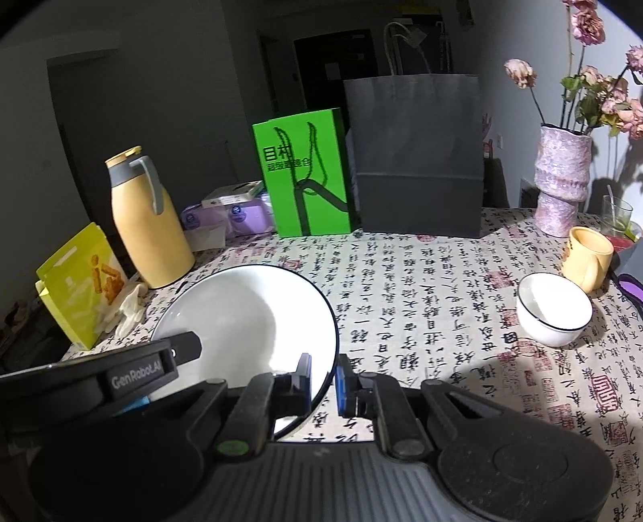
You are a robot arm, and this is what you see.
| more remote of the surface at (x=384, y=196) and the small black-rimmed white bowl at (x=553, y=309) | surface at (x=384, y=196) |
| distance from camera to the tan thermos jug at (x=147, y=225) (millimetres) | 542 |
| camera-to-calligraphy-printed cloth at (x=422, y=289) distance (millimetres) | 465 |
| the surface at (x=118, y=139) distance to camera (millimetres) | 2315 |
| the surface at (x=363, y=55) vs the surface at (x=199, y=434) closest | surface at (x=199, y=434) |
